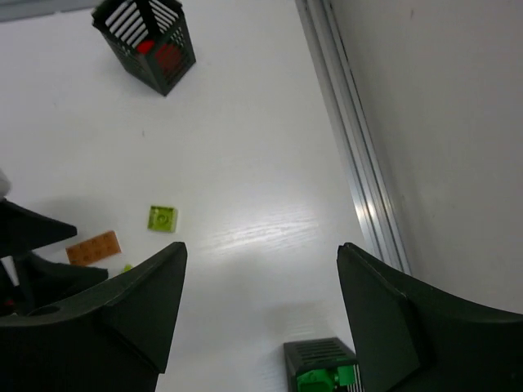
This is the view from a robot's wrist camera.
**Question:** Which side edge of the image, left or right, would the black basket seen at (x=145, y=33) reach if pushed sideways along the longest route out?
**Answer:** right

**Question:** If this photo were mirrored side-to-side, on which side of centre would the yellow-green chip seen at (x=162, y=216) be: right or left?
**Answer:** right

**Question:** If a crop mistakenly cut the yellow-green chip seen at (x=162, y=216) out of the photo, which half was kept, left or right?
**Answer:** right

